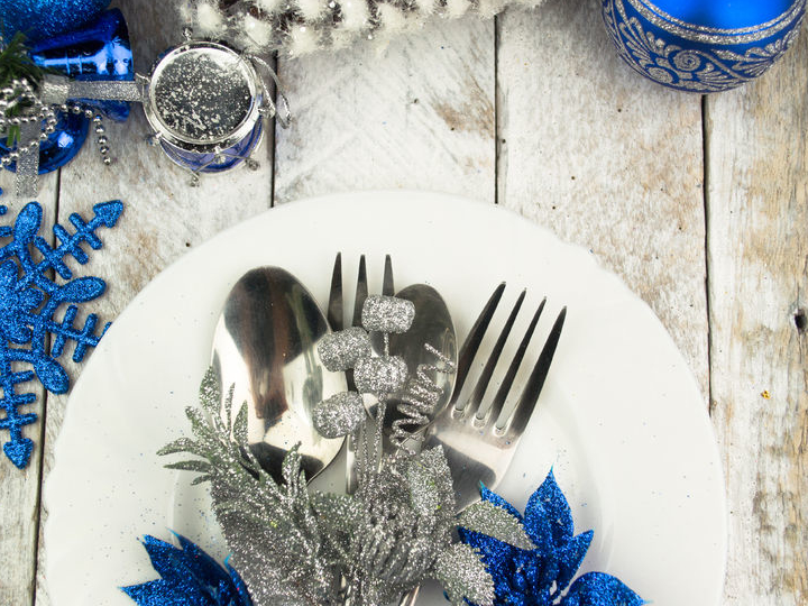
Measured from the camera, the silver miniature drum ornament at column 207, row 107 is 354 millimetres away.
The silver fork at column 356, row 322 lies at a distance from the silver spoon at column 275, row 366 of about 32 millimetres.
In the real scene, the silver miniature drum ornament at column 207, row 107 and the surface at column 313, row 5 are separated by 50 millimetres, point to point.
